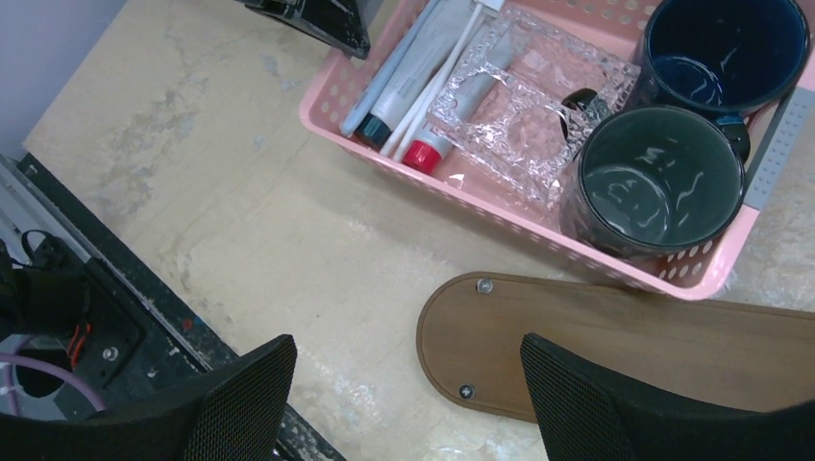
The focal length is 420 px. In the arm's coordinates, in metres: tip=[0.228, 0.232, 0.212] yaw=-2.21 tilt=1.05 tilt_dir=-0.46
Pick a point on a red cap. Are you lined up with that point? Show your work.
Red cap: at (423, 157)
Going straight down, the gripper lands at: (478, 349)
Offset right in the picture ≈ -0.035 m
Offset up in the picture ≈ 0.150 m
Picture right, in the arm's axes = (cos(yaw), sin(yaw)) = (cos(-2.21), sin(-2.21)) = (-0.597, -0.803)
Picture up, in the arm's axes = (-sin(yaw), cos(yaw)) = (0.803, -0.597)
Move = offset right × picture right + offset up × picture up = -0.035 × (-0.597, -0.803) + 0.150 × (0.803, -0.597) = (0.141, -0.061) m
Goal = tip + move = (0.228, 0.232) + (0.141, -0.061) = (0.369, 0.171) m
Length of the move = √(0.141² + (-0.061)²) = 0.154 m
Lined up (within 0.02 m)? 0.154 ≥ 0.02, so no
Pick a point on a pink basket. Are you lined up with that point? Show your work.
Pink basket: at (606, 21)
Going straight down, the gripper lands at: (478, 349)
Offset right in the picture ≈ 0.121 m
Offset up in the picture ≈ 0.260 m
Picture right, in the arm's axes = (cos(yaw), sin(yaw)) = (cos(-2.21), sin(-2.21)) = (-0.597, -0.803)
Picture up, in the arm's axes = (-sin(yaw), cos(yaw)) = (0.803, -0.597)
Move = offset right × picture right + offset up × picture up = 0.121 × (-0.597, -0.803) + 0.260 × (0.803, -0.597) = (0.137, -0.252) m
Goal = tip + move = (0.228, 0.232) + (0.137, -0.252) = (0.365, -0.020) m
Length of the move = √(0.137² + (-0.252)²) = 0.287 m
Lined up (within 0.02 m)? 0.287 ≥ 0.02, so no
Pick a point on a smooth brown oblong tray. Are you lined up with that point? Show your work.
Smooth brown oblong tray: at (726, 352)
Going straight down, the gripper lands at: (478, 349)
Offset right in the picture ≈ 0.159 m
Offset up in the picture ≈ -0.005 m
Picture right, in the arm's axes = (cos(yaw), sin(yaw)) = (cos(-2.21), sin(-2.21)) = (-0.597, -0.803)
Picture up, in the arm's axes = (-sin(yaw), cos(yaw)) = (0.803, -0.597)
Move = offset right × picture right + offset up × picture up = 0.159 × (-0.597, -0.803) + (-0.005) × (0.803, -0.597) = (-0.099, -0.125) m
Goal = tip + move = (0.228, 0.232) + (-0.099, -0.125) = (0.129, 0.107) m
Length of the move = √((-0.099)² + (-0.125)²) = 0.159 m
Lined up (within 0.02 m)? 0.159 ≥ 0.02, so no
